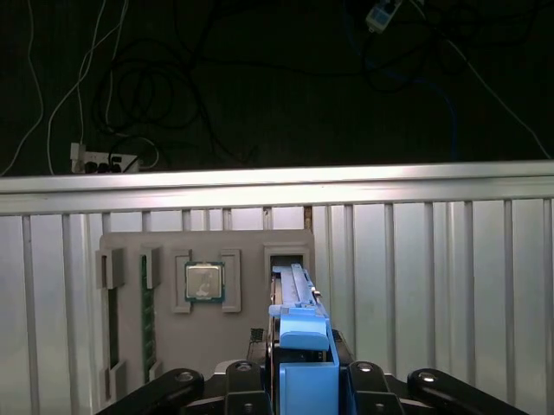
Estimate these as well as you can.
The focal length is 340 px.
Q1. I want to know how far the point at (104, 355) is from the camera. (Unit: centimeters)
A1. About 32.3 cm from the camera.

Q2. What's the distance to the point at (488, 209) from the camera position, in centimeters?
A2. 33.9 cm, roughly.

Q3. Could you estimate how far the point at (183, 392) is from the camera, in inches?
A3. Estimated at 3.9 in.

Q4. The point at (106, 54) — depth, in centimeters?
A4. It's roughly 117.6 cm from the lens.

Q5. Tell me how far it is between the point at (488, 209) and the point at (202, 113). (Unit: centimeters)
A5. About 101.6 cm, straight-line.

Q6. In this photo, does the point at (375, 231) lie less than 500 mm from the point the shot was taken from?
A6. yes

